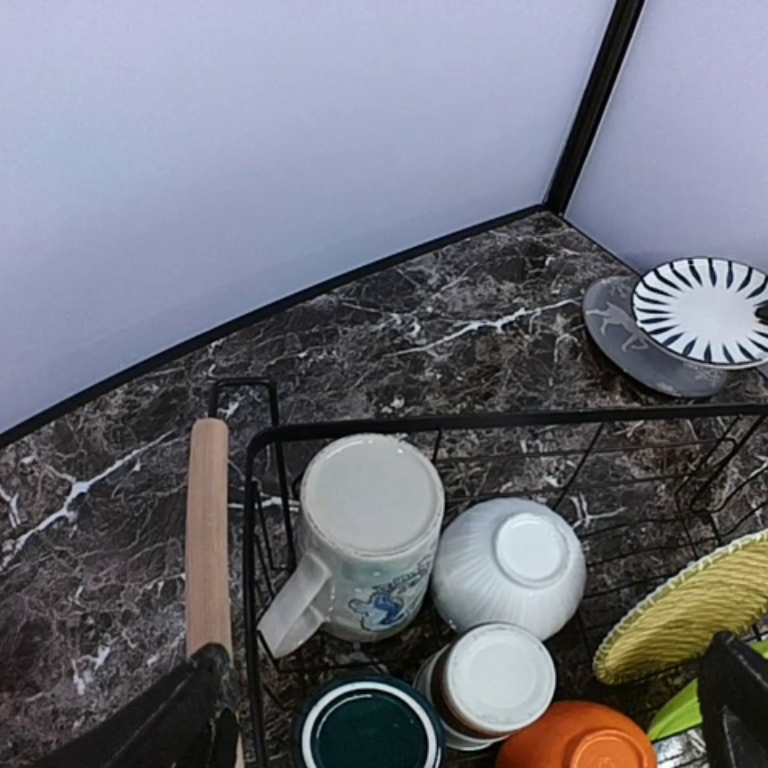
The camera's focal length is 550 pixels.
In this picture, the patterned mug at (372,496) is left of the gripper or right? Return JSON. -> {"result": "left"}
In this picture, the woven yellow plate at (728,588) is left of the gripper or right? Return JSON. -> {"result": "right"}
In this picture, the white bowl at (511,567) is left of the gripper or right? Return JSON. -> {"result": "right"}
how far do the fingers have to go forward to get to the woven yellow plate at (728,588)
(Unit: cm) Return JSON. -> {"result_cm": 20.2}
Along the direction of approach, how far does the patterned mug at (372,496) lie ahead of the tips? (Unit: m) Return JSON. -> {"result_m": 0.164}
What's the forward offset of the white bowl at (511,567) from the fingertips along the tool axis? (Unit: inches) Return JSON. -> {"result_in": 8.0}
